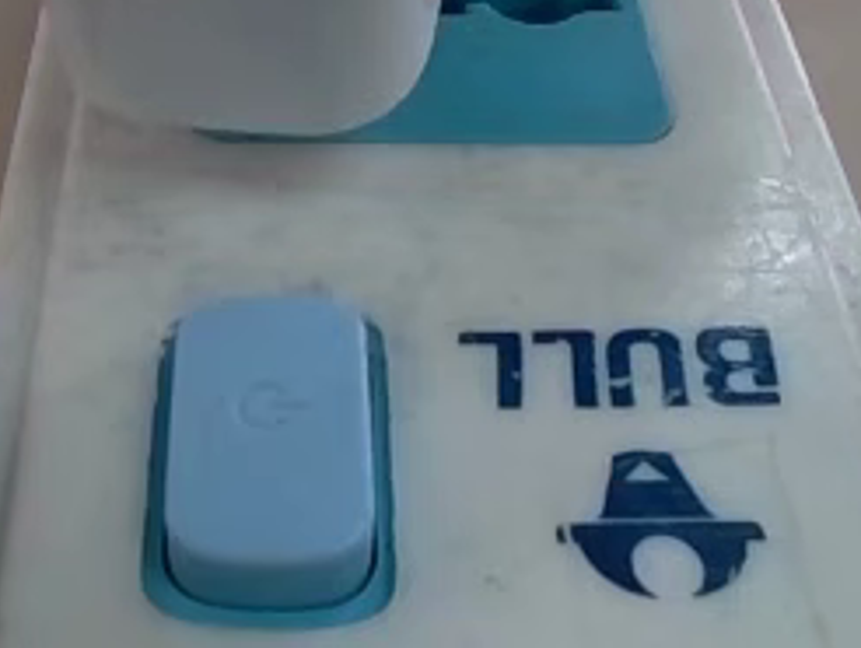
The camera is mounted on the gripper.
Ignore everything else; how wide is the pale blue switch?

about 1.1 cm

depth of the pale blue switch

about 7.5 cm

